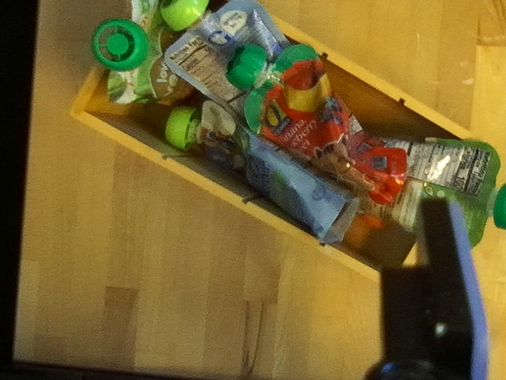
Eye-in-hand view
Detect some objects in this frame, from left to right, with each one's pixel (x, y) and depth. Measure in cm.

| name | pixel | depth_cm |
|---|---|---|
| food pouch | [300, 113] | 56.4 |
| food pouch | [324, 208] | 56.5 |

